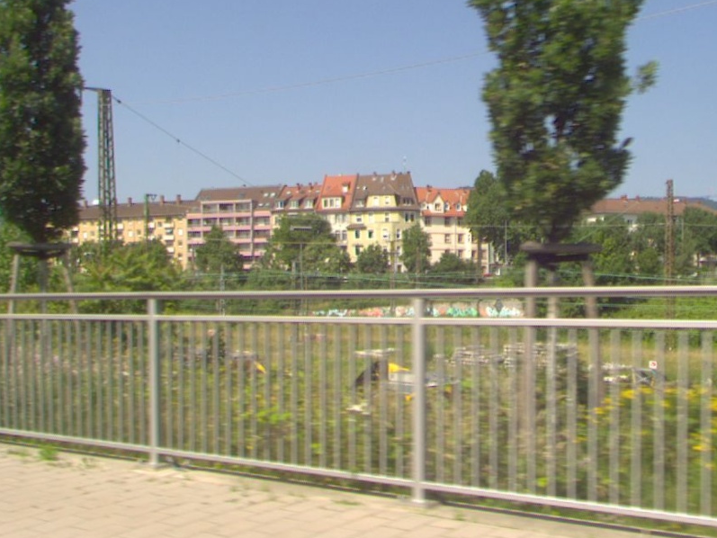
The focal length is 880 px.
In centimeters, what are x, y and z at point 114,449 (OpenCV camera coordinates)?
(-203, 147, 761)

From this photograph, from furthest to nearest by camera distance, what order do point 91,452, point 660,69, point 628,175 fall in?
point 91,452 → point 628,175 → point 660,69

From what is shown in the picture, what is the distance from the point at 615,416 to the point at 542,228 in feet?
5.17

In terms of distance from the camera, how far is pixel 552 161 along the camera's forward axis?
6872 mm

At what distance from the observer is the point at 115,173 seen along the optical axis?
4072cm

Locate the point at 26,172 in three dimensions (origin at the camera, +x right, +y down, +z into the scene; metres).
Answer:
(-3.95, -1.12, 10.99)

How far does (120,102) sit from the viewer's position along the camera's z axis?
41.2 meters

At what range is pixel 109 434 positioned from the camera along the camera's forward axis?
26.6 feet

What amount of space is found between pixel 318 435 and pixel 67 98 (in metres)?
6.60

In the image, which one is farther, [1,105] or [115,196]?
[115,196]

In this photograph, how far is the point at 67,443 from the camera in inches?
320

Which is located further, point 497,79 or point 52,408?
point 52,408

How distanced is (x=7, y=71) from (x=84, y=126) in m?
1.07

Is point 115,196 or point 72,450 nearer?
point 72,450

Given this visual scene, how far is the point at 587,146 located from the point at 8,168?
24.0ft

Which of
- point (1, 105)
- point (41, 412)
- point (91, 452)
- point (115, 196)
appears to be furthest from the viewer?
point (115, 196)

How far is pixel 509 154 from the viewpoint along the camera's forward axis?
7027mm

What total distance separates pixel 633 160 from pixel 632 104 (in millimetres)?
462

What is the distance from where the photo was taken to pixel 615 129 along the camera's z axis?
696cm

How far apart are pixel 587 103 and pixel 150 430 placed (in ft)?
14.6

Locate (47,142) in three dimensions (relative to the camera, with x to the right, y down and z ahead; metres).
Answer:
(-3.75, -1.48, 11.10)

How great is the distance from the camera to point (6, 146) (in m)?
11.0

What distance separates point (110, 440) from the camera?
8.12 metres
